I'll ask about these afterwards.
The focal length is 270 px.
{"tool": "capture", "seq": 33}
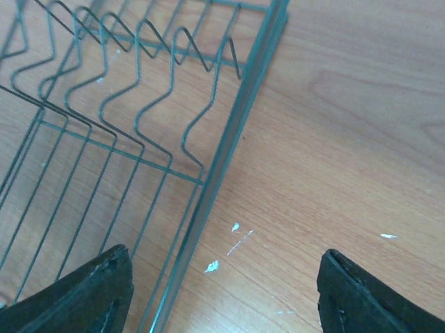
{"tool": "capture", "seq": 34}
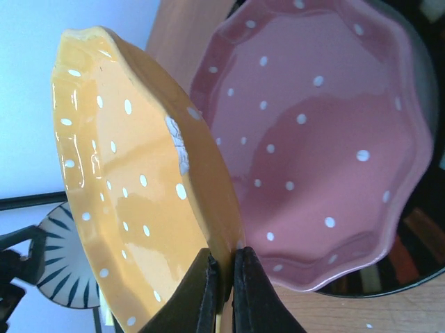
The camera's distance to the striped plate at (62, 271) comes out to 45.6 centimeters.
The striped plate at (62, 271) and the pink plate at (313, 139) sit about 47.7 centimeters from each other.
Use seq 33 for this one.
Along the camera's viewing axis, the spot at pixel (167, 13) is 27.4 centimeters out.
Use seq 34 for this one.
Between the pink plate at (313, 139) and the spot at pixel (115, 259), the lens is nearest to the pink plate at (313, 139).
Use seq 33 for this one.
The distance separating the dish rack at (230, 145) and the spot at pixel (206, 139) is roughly 2.2 centimeters.
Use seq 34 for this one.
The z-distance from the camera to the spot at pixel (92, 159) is 21.6 centimeters.
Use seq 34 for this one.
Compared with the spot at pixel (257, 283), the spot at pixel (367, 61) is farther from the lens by 7.2 centimeters.
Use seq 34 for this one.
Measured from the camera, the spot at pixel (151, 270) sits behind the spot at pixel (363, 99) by 5.0 centimeters.
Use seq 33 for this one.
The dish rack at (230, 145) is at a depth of 23.8 centimeters.
